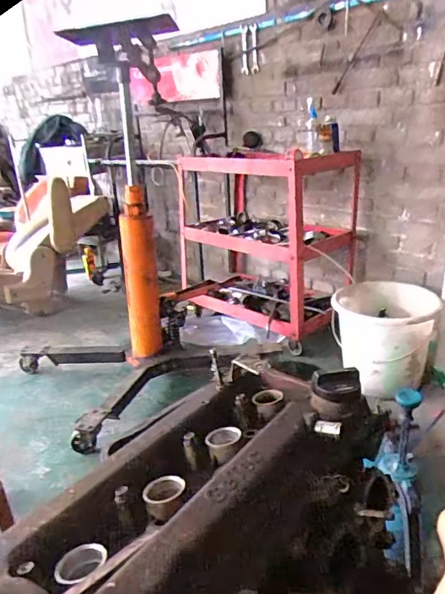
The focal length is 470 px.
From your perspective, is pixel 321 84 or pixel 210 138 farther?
pixel 210 138

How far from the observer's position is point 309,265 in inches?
96.78

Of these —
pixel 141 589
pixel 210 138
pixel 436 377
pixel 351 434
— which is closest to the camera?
pixel 141 589

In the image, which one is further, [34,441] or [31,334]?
[31,334]

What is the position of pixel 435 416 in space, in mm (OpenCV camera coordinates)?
(700, 393, 1538)

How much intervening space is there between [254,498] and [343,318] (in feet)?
4.350

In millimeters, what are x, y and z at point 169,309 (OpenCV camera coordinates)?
(-212, 48, 1876)

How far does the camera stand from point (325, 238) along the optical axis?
6.979 ft

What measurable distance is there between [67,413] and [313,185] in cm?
146.9

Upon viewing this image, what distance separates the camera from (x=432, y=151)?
6.454ft

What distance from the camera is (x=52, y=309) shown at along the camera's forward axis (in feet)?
8.300

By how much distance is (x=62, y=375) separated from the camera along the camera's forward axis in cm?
189.5

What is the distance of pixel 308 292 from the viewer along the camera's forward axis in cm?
254.7

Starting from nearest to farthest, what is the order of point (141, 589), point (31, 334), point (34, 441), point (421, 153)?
point (141, 589) < point (34, 441) < point (421, 153) < point (31, 334)

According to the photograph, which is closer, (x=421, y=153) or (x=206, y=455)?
(x=206, y=455)

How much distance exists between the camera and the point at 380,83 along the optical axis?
2175 millimetres

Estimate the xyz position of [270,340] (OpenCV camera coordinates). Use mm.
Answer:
(223, 200, 2179)

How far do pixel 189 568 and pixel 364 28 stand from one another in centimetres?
251.0

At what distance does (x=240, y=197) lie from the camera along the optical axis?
2.892 m

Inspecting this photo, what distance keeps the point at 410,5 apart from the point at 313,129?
0.663 m

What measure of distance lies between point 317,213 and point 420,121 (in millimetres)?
631

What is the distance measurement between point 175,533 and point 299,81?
2676mm

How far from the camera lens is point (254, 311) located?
7.456 ft
